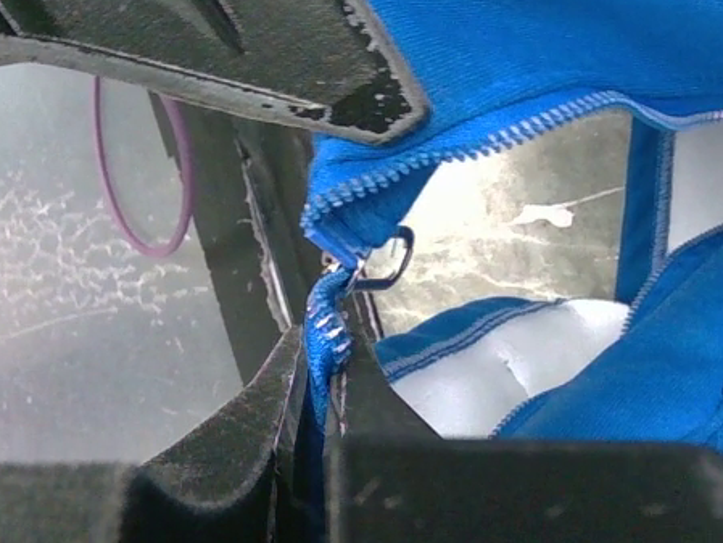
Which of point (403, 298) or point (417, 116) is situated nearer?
point (417, 116)

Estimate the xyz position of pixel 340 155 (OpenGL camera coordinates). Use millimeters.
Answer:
(-4, 22, -135)

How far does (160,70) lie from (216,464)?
0.267ft

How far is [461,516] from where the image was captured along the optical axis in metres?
0.032

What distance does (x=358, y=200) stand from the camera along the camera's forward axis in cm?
13.7

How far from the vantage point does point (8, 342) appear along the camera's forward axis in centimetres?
62.5

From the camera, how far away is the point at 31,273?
601 millimetres

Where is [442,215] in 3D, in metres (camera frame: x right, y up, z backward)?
(0.049, 0.034, -0.426)

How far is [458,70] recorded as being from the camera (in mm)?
133

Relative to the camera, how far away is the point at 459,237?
422 mm

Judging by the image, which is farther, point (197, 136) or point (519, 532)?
point (197, 136)

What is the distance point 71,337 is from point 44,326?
34mm

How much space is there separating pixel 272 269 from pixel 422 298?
11.0 centimetres

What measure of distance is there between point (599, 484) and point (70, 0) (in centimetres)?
12.8

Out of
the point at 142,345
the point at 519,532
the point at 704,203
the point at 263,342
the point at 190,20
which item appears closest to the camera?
the point at 519,532

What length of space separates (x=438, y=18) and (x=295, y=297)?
0.357m

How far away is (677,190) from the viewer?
363 millimetres

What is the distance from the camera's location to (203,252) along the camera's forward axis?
50.8 cm

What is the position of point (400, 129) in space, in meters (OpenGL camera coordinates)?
(0.007, 0.027, -0.131)

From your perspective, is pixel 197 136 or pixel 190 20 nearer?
pixel 190 20

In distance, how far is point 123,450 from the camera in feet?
1.877

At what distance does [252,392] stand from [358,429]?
22 mm

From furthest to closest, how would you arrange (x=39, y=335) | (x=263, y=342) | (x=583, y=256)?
(x=39, y=335) → (x=263, y=342) → (x=583, y=256)
